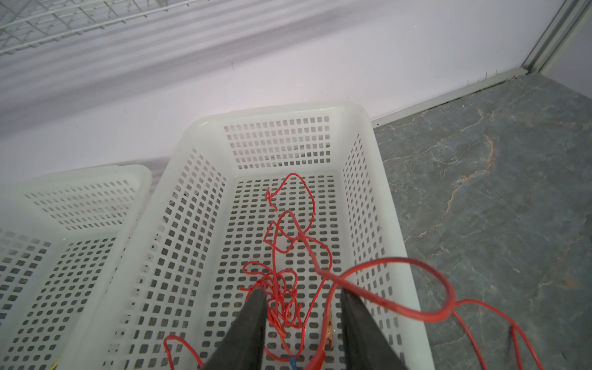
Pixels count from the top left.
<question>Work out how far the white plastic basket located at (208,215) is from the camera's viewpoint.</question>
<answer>I'd say 12.2 inches.</answer>
